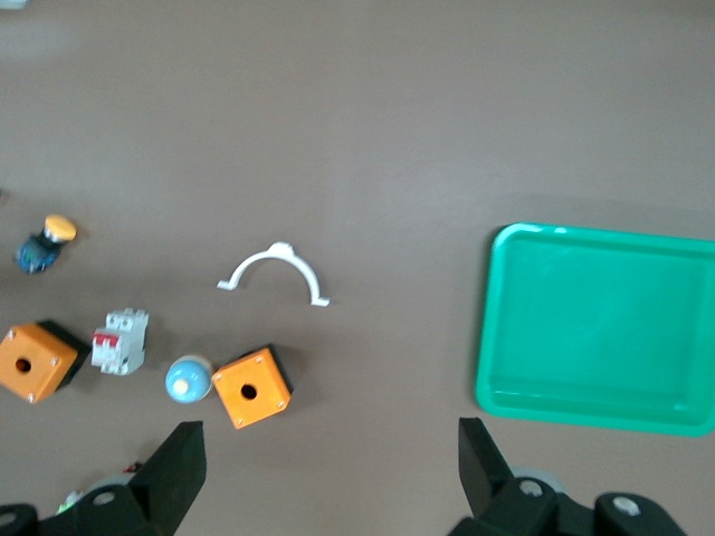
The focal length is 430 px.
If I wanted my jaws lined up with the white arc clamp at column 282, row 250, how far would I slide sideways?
9.0 centimetres left.
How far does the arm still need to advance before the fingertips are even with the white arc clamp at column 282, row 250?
42.7 centimetres.
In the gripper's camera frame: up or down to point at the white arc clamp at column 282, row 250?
Up.
